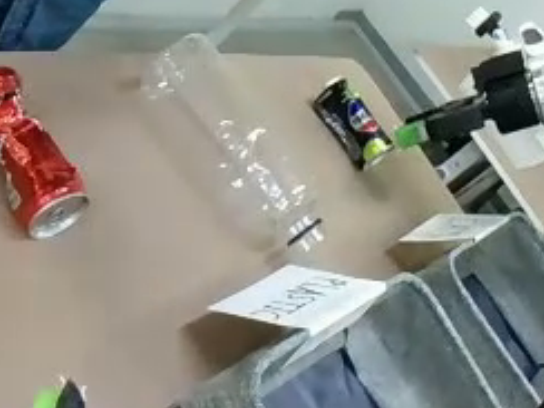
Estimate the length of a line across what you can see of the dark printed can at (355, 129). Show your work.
Real size ≈ 11.1 cm
Edge pixels: (326, 88), (378, 160)
Size in pixels = √((378 − 326)² + (160 − 88)²) = 89 px
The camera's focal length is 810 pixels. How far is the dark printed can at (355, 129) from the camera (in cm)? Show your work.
Depth = focal length × real size / size in pixels = 810 × 11.1 / 89 = 101.0 cm
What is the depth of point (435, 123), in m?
0.906
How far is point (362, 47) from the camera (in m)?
3.846
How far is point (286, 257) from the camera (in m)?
0.793
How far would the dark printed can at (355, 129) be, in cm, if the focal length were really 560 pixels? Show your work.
Depth = focal length × real size / size in pixels = 560 × 11.1 / 89 = 69.8 cm
